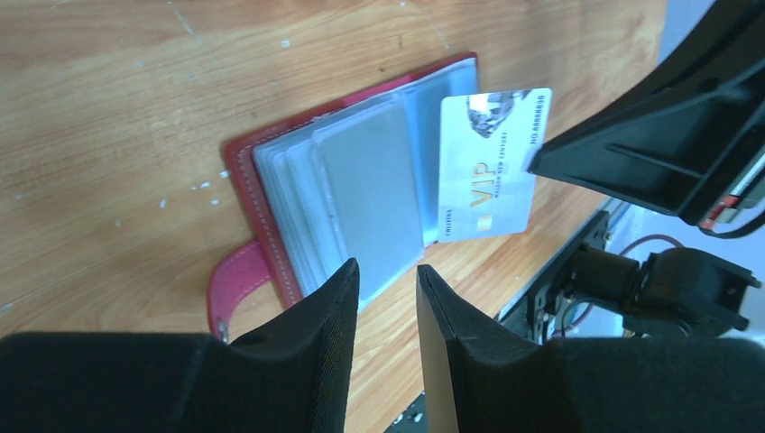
Question: In the camera frame (x forward, y left, z up), what are the coordinates of the thin credit card if the origin is placed at the point where the gripper's fingertips meet? Use cm.
Answer: (4.0, -5.1, 6.6)

